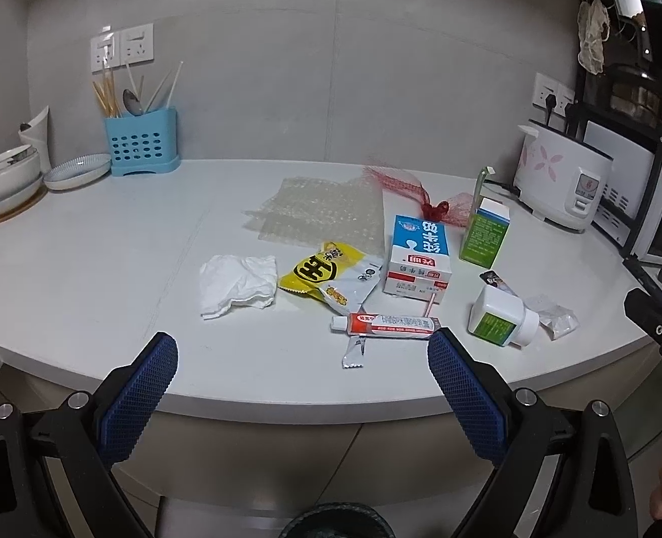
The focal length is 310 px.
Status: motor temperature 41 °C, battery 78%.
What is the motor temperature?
The motor temperature is 41 °C.
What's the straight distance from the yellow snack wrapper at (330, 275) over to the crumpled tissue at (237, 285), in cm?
9.2
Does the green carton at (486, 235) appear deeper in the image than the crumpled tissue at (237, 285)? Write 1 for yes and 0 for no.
1
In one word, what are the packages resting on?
Counter
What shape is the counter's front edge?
The counter's front edge is curved.
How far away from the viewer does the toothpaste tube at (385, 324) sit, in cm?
26.3
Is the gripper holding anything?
No, it's empty.
